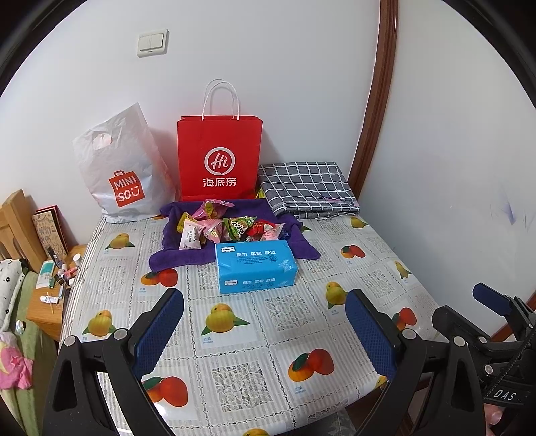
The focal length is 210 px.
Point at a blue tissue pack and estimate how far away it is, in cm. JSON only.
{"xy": [259, 265], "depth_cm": 38.5}
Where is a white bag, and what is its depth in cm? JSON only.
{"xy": [123, 170], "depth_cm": 41.5}
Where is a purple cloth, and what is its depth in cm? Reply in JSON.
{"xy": [168, 258], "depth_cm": 40.7}
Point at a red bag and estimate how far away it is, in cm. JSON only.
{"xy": [218, 147], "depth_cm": 50.5}
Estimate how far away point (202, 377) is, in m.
0.253
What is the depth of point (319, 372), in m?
0.281
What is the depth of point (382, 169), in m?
0.705
